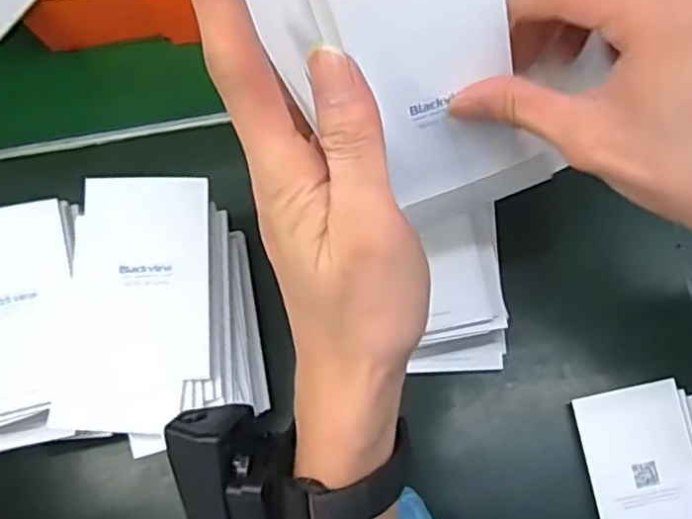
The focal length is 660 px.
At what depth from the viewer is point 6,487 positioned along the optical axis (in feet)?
1.51

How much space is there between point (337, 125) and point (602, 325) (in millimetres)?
284

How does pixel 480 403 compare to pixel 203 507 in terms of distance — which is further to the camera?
pixel 480 403

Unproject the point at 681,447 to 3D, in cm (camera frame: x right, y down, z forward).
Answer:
(20.8, 11.7, 37.2)

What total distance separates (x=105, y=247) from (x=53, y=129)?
0.50 meters

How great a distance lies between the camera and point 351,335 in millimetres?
236

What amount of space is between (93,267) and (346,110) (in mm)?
241

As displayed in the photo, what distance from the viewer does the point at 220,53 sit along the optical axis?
0.21 m

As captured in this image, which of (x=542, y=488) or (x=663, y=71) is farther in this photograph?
(x=542, y=488)

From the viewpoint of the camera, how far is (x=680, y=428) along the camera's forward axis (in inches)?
14.78

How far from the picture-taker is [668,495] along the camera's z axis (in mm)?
365

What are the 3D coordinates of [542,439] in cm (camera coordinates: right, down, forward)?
(12.9, 11.8, 40.8)

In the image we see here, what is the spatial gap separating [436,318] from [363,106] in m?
0.20

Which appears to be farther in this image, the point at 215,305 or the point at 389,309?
the point at 215,305

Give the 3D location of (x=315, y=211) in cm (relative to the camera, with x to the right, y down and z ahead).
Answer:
(-0.9, -1.5, 22.7)

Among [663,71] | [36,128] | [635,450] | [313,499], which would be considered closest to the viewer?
[663,71]

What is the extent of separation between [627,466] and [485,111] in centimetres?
24.6

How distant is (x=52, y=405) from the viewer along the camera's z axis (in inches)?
14.92

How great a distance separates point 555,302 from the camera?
0.43m

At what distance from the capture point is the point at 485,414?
41.7 cm

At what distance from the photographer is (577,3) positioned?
235 millimetres

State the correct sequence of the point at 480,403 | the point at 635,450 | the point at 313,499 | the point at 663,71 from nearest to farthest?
1. the point at 663,71
2. the point at 313,499
3. the point at 635,450
4. the point at 480,403

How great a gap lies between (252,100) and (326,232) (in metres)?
0.05
